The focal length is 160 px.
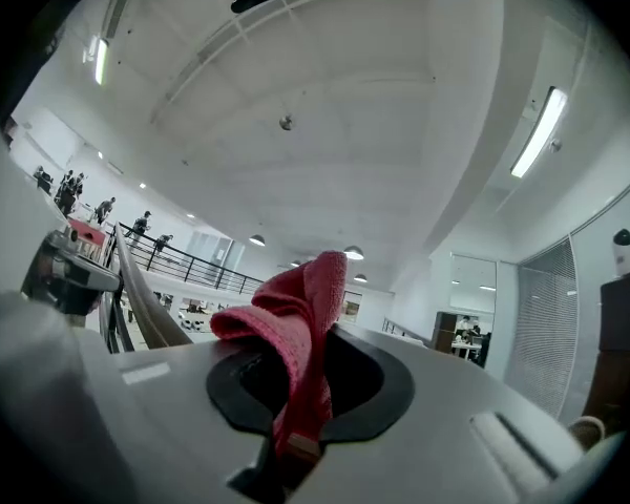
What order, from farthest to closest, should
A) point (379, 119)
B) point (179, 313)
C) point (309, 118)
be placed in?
1. point (179, 313)
2. point (309, 118)
3. point (379, 119)

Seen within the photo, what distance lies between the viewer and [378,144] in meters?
2.10

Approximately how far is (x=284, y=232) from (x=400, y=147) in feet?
16.01

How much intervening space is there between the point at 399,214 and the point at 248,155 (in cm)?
374.0

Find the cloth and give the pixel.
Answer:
[297,321]

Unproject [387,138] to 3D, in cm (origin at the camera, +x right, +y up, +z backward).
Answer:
(109.3, 170.6, -194.8)

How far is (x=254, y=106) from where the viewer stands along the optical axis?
1924 mm

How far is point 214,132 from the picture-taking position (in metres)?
2.52

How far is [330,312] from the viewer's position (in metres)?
0.09

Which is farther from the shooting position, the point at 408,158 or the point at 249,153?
the point at 249,153

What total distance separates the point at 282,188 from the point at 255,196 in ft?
4.04

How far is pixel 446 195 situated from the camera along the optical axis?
104.4 cm

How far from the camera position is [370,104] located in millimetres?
1561

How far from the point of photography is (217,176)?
4.04 metres

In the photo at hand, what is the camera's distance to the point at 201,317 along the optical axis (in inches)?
194.61

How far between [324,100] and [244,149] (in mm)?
2097

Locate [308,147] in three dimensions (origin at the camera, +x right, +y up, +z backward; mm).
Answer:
(-127, 1884, -2558)

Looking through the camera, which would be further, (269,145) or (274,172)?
(274,172)
